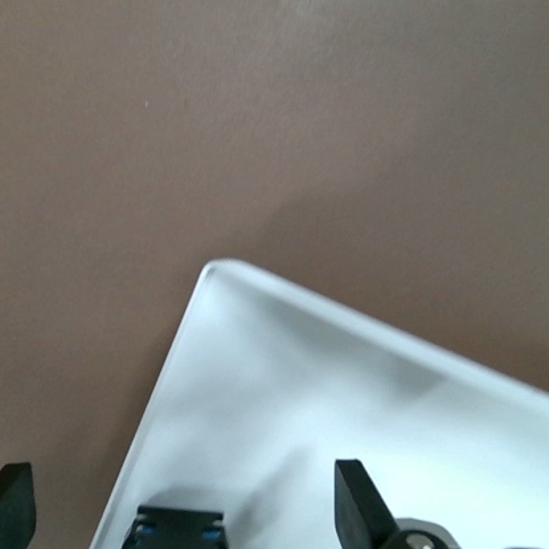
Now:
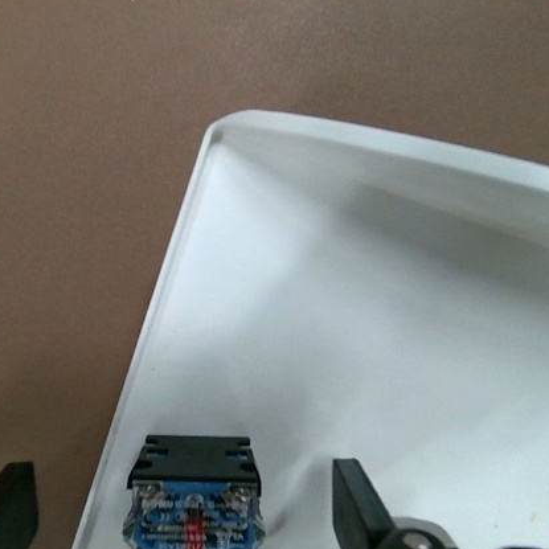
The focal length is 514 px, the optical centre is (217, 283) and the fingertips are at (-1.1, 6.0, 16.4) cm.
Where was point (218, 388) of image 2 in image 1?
[201, 468]
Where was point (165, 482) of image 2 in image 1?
out of view
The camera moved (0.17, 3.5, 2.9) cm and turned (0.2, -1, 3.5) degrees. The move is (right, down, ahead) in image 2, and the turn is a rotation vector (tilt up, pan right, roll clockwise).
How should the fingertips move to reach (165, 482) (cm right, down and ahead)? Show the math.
Match in image 1: out of view, so can't triangulate
Estimated depth ≈ 14.0 cm
Right of the camera = (x - centre x) · depth / focal length = (165 - 217) · 14.0 / 514 = -1.4 cm
Down from the camera = (y - centre y) · depth / focal length = (482 - 283) · 14.0 / 514 = 5.4 cm
From the fingertips = (right, down, depth) - fingertips = (-1.4, 5.4, 14.0) - (-1.1, 6.0, 16.4) = (-0.3, -0.6, -2.4) cm
Is that point where the fingertips would close? yes
